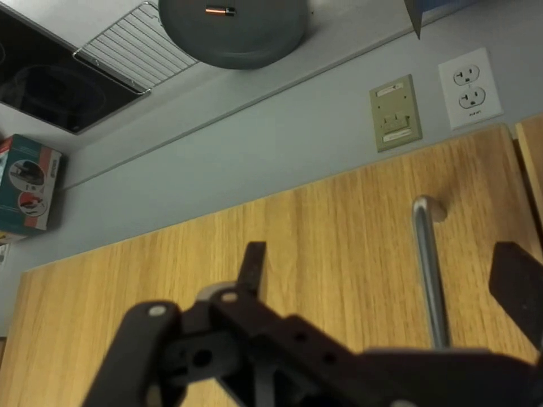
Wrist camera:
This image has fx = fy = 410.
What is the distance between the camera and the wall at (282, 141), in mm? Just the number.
771
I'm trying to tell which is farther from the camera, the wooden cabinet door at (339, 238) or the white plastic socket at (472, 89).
white plastic socket
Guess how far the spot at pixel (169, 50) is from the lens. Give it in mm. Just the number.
852
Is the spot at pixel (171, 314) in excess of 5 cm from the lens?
Yes.
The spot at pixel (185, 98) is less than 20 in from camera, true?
No.
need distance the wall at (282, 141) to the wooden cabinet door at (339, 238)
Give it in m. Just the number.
0.567
